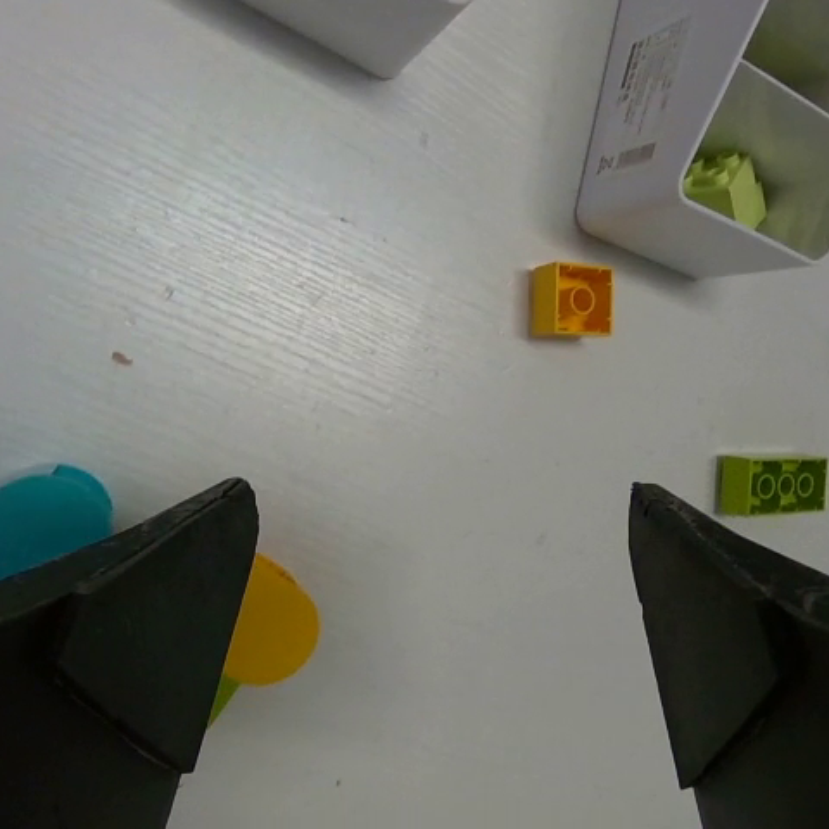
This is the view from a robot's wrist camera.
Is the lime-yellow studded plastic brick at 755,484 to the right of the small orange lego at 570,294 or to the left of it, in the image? Right.
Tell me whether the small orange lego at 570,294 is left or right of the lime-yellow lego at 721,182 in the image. Left.
